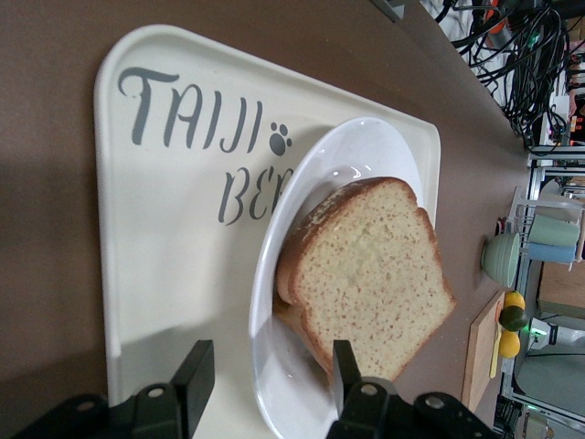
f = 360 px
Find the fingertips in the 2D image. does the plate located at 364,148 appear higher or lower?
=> Higher
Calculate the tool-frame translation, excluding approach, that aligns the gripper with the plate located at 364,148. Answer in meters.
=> 0.059 m to the right; 0.107 m up
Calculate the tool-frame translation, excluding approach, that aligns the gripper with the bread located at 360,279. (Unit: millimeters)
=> 47 mm to the right; 27 mm up
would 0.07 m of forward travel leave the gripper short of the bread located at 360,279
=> No
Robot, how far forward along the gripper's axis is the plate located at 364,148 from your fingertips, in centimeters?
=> About 9.4 cm
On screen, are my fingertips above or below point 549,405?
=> Above
